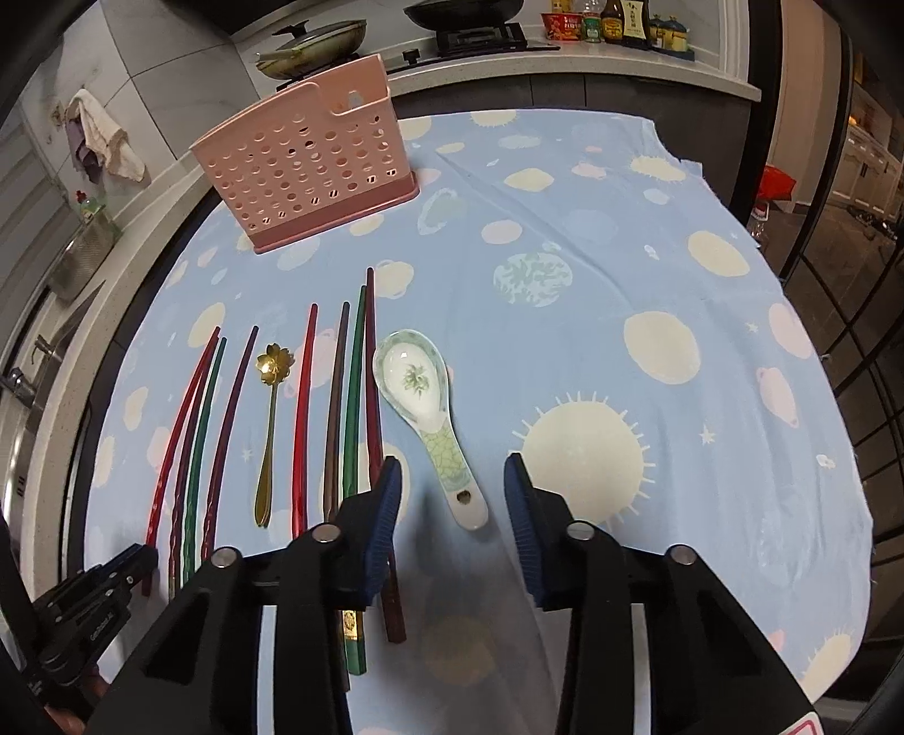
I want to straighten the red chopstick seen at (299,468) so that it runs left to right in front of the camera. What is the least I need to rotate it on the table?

About 82°.

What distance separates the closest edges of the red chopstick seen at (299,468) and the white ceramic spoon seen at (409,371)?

About 4.8 cm.

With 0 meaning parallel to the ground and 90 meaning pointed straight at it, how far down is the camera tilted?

About 56°.

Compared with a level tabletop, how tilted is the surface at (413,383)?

About 7°.

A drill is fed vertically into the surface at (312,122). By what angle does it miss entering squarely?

About 87°.

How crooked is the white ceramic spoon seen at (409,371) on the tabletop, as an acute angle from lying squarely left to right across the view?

About 67°.

